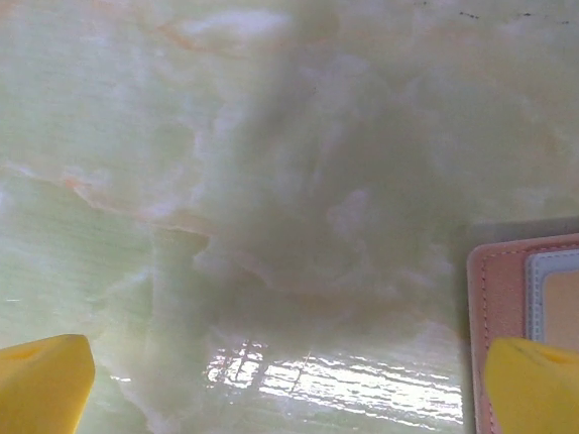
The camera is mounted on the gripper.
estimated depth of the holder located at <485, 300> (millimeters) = 121
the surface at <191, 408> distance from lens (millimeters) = 120
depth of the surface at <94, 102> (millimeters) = 110
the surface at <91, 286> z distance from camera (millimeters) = 115
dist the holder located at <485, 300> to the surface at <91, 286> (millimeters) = 118
